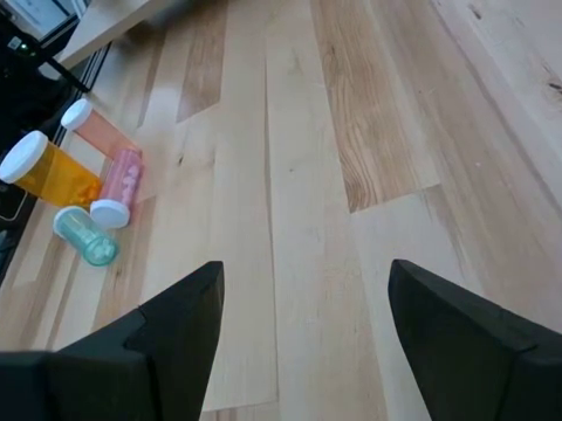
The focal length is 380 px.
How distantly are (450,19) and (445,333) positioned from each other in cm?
22.0

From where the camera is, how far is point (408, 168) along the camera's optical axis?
0.187 metres

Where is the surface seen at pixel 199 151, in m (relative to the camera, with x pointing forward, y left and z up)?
(0.284, 0.062, 0.045)

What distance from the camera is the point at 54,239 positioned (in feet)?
1.058

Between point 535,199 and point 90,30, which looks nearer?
point 535,199

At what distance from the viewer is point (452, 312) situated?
0.073 m

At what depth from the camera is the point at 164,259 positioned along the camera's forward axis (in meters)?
0.238

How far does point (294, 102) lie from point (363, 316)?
158mm

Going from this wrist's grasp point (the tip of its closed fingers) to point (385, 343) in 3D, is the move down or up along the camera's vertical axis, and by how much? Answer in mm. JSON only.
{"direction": "down", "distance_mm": 33}

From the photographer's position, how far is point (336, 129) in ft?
0.742

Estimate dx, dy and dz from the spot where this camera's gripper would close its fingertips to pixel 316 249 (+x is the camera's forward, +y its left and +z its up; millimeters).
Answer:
(78, -10, 0)

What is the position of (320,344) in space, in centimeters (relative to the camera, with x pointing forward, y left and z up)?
(16.1, -1.7, -5.7)

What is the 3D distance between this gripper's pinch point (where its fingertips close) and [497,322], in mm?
52

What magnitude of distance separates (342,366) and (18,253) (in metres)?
0.330

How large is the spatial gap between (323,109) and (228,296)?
0.130 metres

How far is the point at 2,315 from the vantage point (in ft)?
0.974

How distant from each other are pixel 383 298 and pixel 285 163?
10.7cm

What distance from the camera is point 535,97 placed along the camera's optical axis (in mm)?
175

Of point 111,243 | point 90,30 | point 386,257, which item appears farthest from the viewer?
point 90,30

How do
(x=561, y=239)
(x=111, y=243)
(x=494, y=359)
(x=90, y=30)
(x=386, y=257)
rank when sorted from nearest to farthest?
(x=494, y=359), (x=561, y=239), (x=386, y=257), (x=111, y=243), (x=90, y=30)

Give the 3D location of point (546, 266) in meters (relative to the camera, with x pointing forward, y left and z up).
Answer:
(0.137, -0.096, -0.020)

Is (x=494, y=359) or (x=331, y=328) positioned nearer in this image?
(x=494, y=359)

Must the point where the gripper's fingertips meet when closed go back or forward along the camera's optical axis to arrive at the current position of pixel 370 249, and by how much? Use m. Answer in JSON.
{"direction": "forward", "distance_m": 0.065}

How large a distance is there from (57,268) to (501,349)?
318 millimetres

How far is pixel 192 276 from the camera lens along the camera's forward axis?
0.303 feet

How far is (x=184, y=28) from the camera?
0.440 metres

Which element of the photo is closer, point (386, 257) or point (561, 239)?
point (561, 239)
